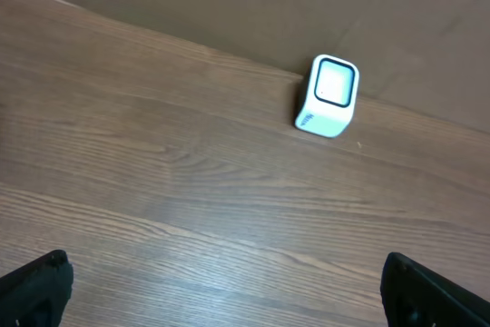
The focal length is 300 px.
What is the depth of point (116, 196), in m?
0.428
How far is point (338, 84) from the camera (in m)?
0.525
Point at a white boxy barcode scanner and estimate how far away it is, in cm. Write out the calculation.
Location: (330, 85)
Edge pixels: (318, 133), (339, 58)
Apparent size = √((339 − 318)² + (133 − 58)²) = 78 px
Physical size ≈ 13.9 cm
Depth = focal length × physical size ÷ apparent size = 300 × 13.9 ÷ 78 = 53.5 cm
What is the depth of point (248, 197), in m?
0.474
